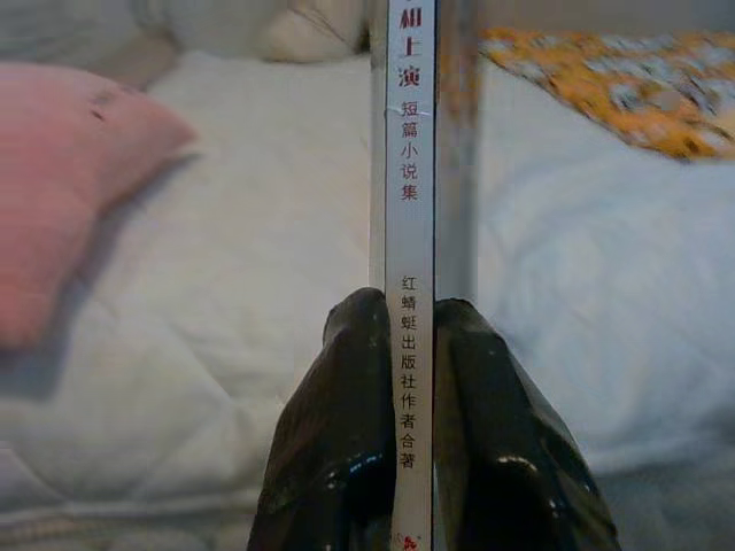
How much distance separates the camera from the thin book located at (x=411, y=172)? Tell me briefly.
About 8.4 cm from the camera.
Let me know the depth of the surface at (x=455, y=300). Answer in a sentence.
The depth is 9.3 cm.
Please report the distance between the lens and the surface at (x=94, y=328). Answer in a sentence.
I'd say 34.1 cm.
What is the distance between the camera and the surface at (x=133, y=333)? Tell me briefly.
Close to 34.1 cm.
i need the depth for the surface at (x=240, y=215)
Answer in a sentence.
It's about 46.9 cm away.
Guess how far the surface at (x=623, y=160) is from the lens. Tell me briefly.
Estimated at 57.7 cm.
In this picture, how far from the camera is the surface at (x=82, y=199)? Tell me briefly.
About 36.8 cm.
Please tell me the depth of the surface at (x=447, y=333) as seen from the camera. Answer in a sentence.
The camera is 8.1 cm from the surface at (x=447, y=333).
